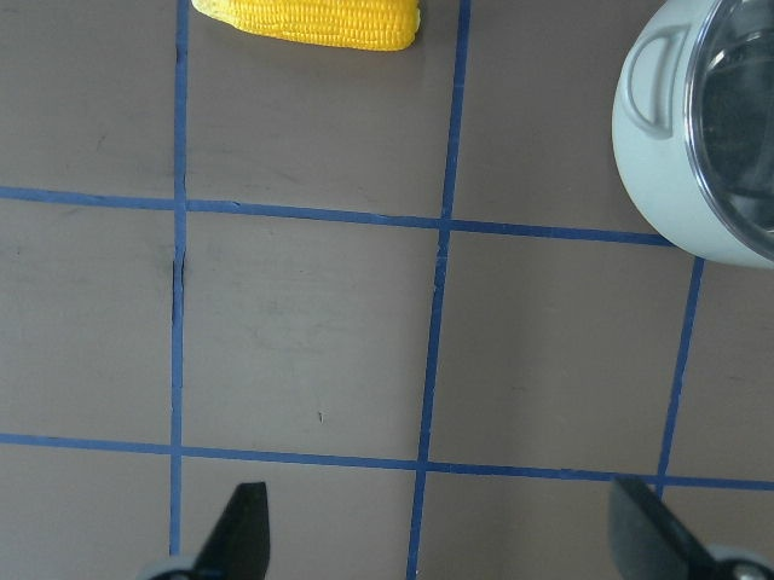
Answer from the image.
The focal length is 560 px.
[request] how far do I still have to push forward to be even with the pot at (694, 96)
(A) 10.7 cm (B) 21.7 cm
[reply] (B)
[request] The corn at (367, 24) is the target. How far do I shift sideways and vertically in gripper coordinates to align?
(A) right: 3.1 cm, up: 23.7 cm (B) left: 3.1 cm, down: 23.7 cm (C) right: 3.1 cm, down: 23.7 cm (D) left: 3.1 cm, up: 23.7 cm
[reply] (D)
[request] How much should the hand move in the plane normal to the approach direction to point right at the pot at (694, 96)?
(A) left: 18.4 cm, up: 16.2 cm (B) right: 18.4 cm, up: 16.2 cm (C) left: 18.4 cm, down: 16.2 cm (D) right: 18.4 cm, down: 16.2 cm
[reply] (B)
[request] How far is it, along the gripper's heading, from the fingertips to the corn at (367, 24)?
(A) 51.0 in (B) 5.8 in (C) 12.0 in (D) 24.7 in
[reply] (C)
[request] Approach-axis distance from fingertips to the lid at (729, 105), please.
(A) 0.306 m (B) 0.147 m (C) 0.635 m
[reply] (A)
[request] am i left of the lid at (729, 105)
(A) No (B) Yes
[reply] (B)
